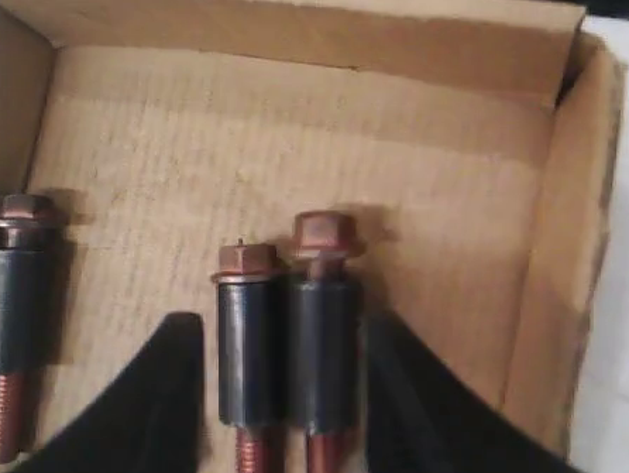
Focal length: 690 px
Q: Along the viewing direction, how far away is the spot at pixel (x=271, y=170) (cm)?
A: 19.3 centimetres
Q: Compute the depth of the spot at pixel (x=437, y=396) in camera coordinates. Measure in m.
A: 0.091 metres
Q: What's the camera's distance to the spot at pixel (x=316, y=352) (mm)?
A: 172 millimetres
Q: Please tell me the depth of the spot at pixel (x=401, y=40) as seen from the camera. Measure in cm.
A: 15.9 centimetres
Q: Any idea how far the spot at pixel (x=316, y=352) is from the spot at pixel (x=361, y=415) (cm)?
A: 6.8 centimetres
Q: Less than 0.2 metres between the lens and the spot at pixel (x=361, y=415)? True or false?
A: true
